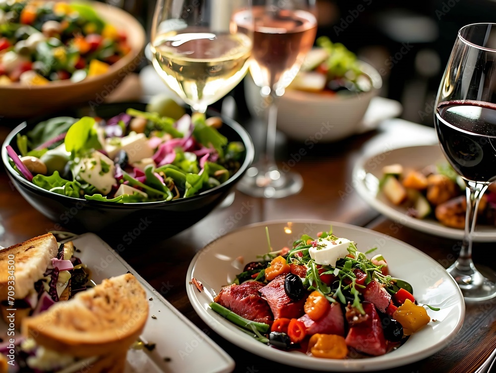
- the white serving bowl @ (317,110) longest dimension: 149 mm
- the mixed green salad @ (128,156) longest dimension: 243 mm
- the crusty bread slice @ (93,320) longest dimension: 96 mm
- the shredded red cabbage @ (19,163) measured width: 6 mm
- the crusty bread slice @ (93,320) depth value: 615 mm
- front-most of the white serving bowl @ (317,110), the mixed green salad @ (128,156): the mixed green salad
- estimated depth of the shredded red cabbage @ (19,163): 810 mm
